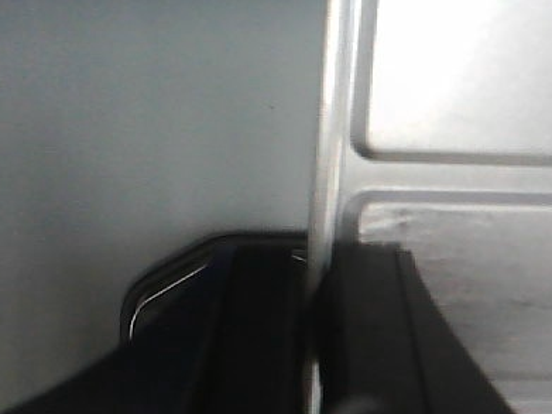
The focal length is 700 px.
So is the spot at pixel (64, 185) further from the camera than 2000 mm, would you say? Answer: no
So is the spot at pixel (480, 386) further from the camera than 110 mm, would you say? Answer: no
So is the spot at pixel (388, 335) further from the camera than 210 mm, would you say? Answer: no
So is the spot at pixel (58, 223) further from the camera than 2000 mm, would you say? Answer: no
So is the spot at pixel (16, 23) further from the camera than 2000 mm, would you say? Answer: no
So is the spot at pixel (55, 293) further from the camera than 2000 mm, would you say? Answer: no
